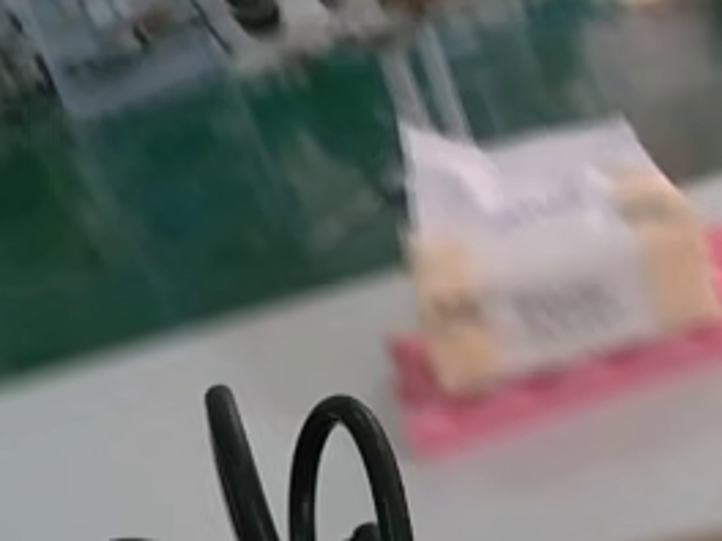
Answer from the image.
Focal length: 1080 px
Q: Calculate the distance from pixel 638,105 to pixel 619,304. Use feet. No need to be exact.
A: 8 feet
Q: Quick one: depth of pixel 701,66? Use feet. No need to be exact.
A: 10 feet
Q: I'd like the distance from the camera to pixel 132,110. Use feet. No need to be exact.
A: 19 feet
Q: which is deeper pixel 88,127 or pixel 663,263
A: Pixel 88,127
